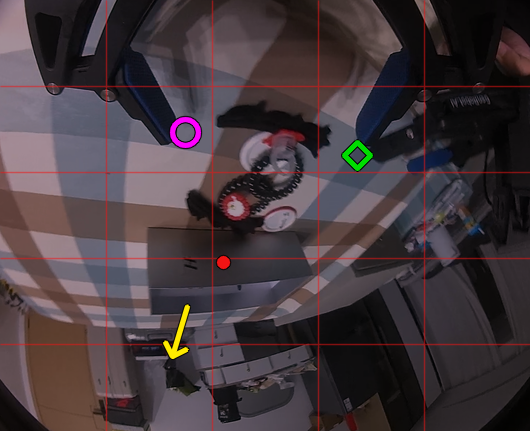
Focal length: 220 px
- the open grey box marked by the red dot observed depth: 0.21m
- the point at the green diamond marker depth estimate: 0.21m
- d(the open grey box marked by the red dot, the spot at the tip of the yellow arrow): 1.84m
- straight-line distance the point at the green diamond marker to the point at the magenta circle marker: 0.16m
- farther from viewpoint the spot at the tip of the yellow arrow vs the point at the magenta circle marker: the spot at the tip of the yellow arrow
